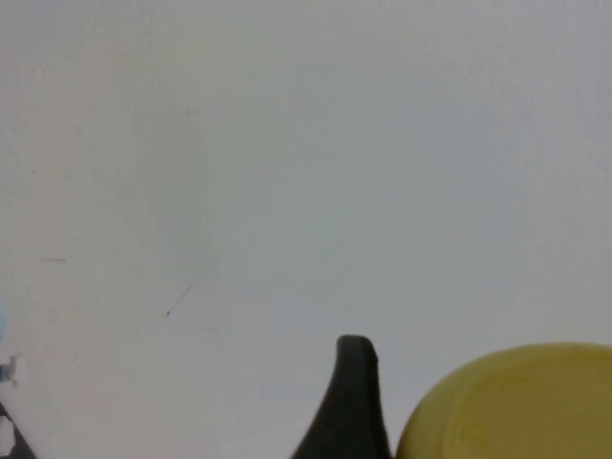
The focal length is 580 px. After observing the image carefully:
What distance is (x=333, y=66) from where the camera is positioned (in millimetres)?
346

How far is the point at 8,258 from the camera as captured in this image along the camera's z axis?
0.41 metres

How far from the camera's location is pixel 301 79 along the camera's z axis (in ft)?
1.15

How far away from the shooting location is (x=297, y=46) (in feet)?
1.14
